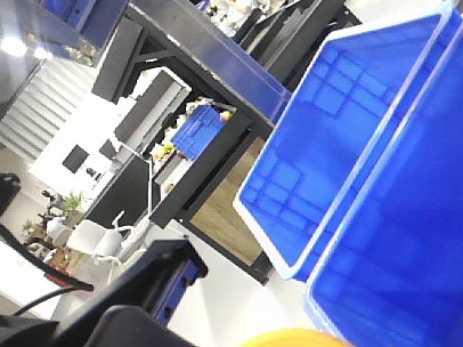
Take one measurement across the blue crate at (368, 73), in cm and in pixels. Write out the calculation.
Physical size ≈ 30.7 cm
Edge pixels: (263, 246), (398, 23)
Size in pixels = sqrt((398 - 263)^2 + (246 - 23)^2) = 261 px
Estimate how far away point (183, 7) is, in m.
0.883
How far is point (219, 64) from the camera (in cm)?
92.4
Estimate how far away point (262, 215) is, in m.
0.924
